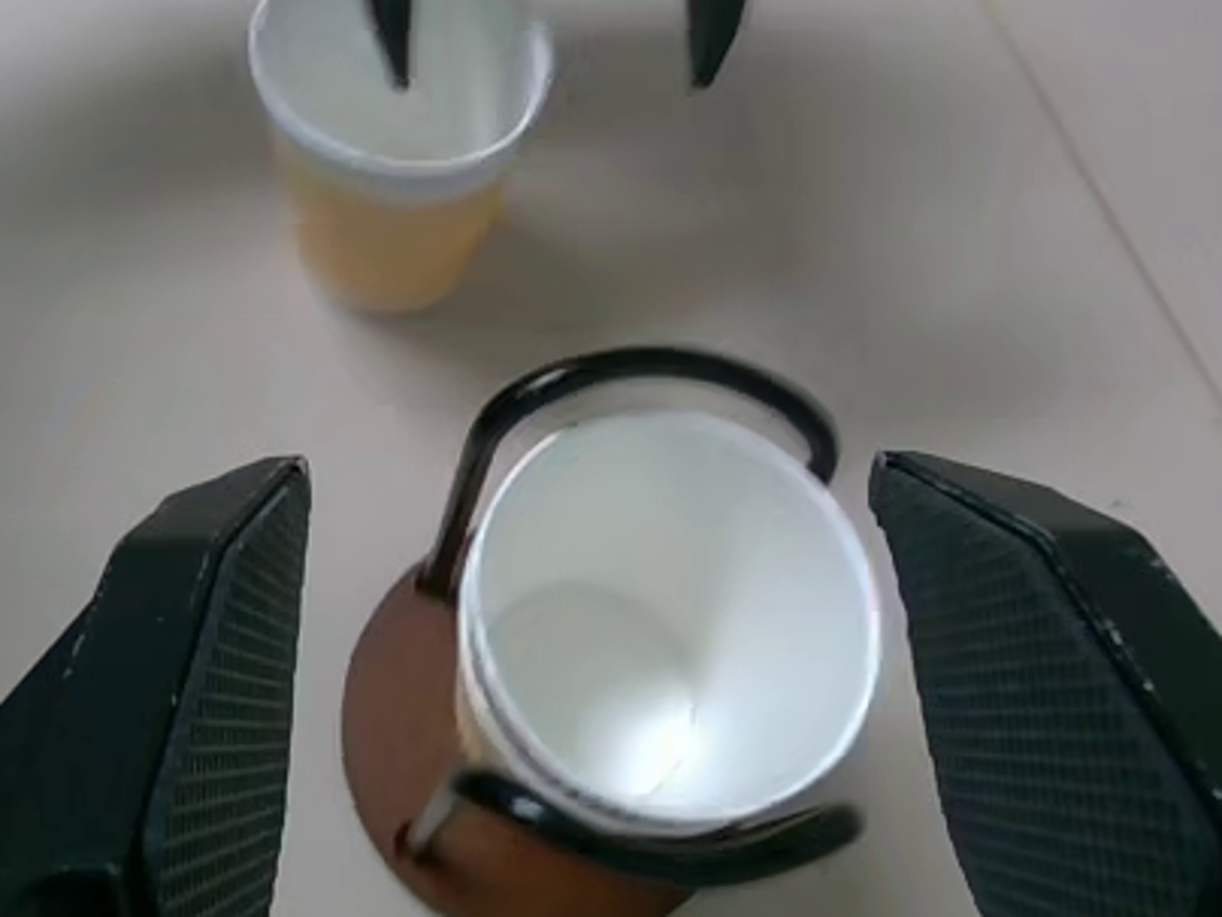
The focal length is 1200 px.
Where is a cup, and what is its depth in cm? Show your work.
Position in the image: (397, 174)
Edge pixels: (252, 66), (506, 170)
Apparent size = sqrt((506 - 252)**2 + (170 - 66)**2) = 274 px
Real size ~ 6.8 cm
Distance from the camera = focal length * real size / apparent size = 1200 * 6.8 / 274 = 29.8 cm
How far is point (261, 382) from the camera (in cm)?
34.3
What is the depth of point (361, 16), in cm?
31.8
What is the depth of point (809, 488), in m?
0.222
